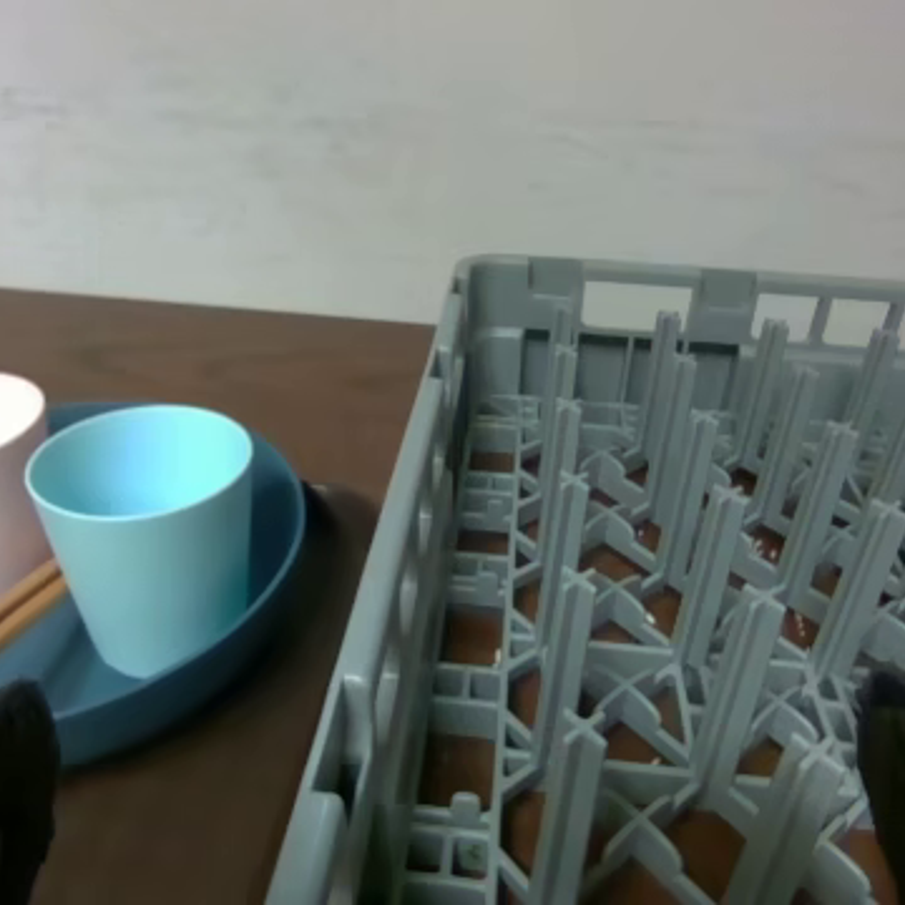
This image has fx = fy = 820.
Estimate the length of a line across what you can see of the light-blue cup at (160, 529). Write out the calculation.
Physical size ≈ 6.6 cm
Edge pixels: (64, 570), (249, 492)
Size in the image = √((249 - 64)² + (570 - 492)²) = 201 px
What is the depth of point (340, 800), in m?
0.166
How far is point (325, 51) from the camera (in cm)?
53.2
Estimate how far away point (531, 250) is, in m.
0.577
